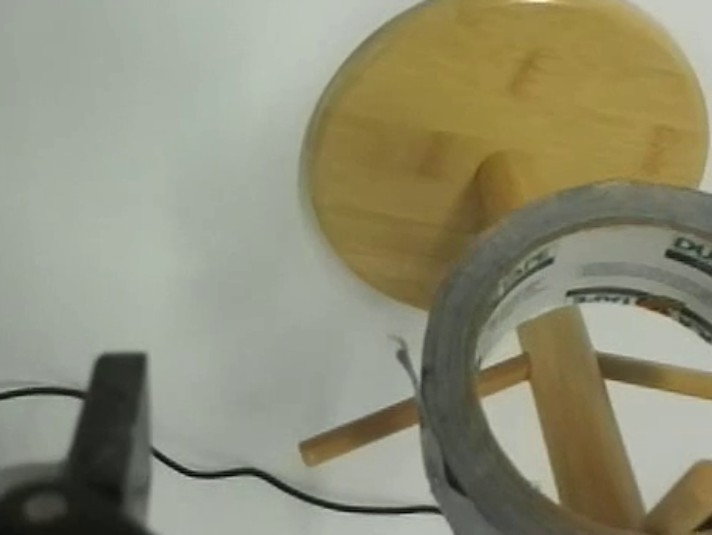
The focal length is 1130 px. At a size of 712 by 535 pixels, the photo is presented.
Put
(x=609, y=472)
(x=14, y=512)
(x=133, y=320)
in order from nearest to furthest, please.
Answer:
(x=14, y=512)
(x=609, y=472)
(x=133, y=320)

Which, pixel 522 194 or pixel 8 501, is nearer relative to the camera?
pixel 8 501

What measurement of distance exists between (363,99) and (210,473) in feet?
0.810

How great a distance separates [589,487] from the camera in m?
0.338

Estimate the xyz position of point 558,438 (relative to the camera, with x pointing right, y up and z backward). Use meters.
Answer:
(0.061, -0.052, -0.358)

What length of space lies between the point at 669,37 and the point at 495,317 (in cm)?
20.0

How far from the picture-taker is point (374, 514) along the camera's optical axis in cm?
63.8

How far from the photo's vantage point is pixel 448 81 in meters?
0.452

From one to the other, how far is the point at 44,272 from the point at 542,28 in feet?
0.805

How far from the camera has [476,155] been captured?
0.475 meters

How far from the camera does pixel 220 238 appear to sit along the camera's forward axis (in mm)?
509

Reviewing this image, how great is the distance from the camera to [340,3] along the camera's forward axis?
0.440 m

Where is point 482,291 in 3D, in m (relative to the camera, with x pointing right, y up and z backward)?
(0.032, -0.006, -0.295)

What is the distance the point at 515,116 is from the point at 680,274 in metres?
0.172

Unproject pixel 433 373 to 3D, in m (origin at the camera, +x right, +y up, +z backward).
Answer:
(0.018, -0.026, -0.283)

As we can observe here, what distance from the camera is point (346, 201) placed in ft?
1.593

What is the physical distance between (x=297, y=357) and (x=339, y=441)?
18.0 cm

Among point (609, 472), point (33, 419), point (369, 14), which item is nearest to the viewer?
point (609, 472)

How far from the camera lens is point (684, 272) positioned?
30.4cm

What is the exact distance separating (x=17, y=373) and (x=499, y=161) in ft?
0.849

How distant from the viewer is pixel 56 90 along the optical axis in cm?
45.4

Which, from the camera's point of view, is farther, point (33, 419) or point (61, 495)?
point (33, 419)

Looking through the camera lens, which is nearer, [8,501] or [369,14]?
[8,501]
